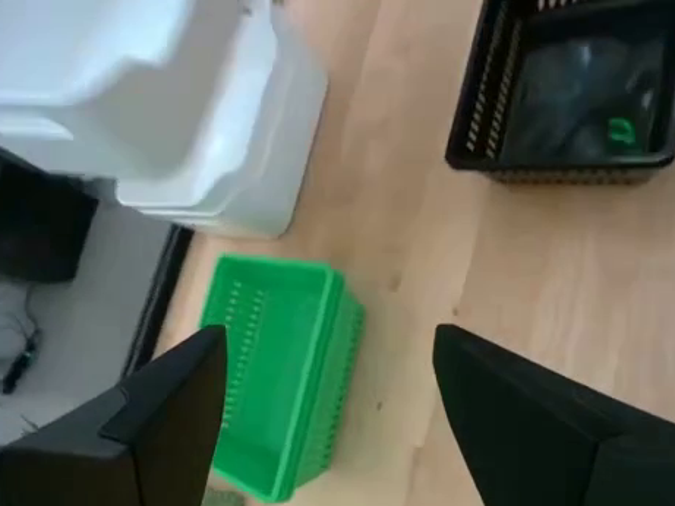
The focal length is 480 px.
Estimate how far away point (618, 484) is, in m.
0.055
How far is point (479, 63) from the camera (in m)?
0.310
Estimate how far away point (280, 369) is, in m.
0.391
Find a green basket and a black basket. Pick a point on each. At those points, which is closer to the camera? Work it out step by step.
Green basket: pixel (286, 307), depth ≈ 40.3 cm
Black basket: pixel (523, 24), depth ≈ 33.8 cm
Comparison: 33.8 < 40.3
Closer to the camera: black basket
